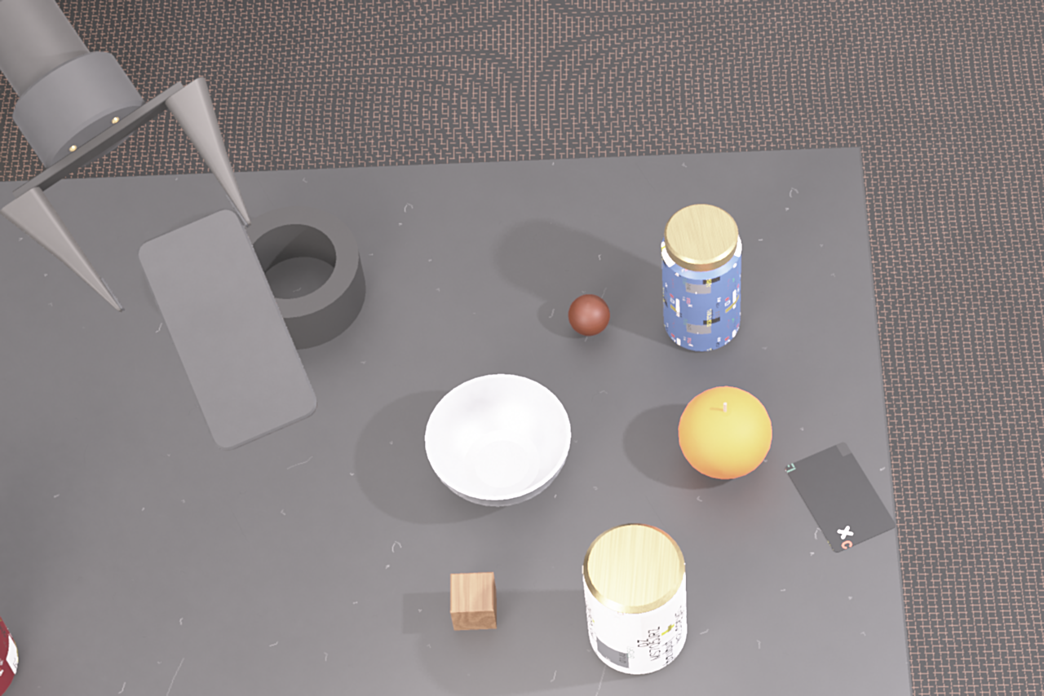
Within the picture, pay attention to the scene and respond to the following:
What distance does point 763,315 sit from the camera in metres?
1.97

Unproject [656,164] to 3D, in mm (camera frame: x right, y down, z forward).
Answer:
(116, -159, 2058)

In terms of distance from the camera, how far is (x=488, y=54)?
3318 millimetres

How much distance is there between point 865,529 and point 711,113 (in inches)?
57.42

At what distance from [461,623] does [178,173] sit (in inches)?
61.10

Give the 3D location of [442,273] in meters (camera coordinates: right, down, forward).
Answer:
(-0.067, -0.063, 2.011)

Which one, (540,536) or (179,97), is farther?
(540,536)

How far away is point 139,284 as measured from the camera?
2.03m

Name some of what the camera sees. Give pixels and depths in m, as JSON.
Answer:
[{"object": "jar", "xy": [701, 277], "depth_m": 1.857}]

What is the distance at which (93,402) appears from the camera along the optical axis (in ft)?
6.44

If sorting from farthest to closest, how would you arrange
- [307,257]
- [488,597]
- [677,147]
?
1. [677,147]
2. [307,257]
3. [488,597]

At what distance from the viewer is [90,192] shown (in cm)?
208.4

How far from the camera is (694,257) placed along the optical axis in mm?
1845

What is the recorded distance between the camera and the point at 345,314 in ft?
6.46

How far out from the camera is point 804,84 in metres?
3.25

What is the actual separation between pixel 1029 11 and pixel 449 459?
1686 mm

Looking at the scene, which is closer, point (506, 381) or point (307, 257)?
point (506, 381)

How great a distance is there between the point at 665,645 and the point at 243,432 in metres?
0.39
